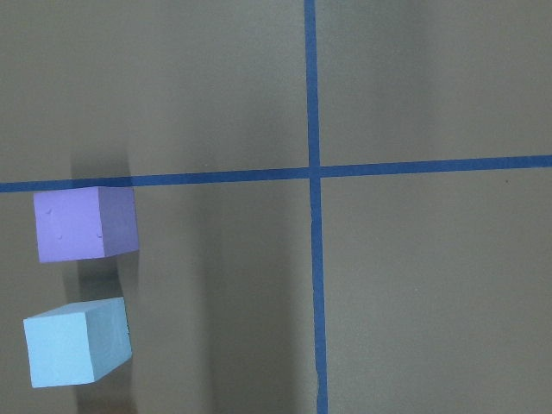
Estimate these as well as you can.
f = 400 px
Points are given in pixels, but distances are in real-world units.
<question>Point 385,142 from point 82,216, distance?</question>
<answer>around 27.1 centimetres</answer>
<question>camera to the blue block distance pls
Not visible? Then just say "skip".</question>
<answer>around 33.3 centimetres</answer>
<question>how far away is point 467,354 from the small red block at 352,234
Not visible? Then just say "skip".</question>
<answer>skip</answer>
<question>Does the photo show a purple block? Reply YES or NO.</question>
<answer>YES</answer>
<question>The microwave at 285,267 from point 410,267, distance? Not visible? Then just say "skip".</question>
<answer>skip</answer>
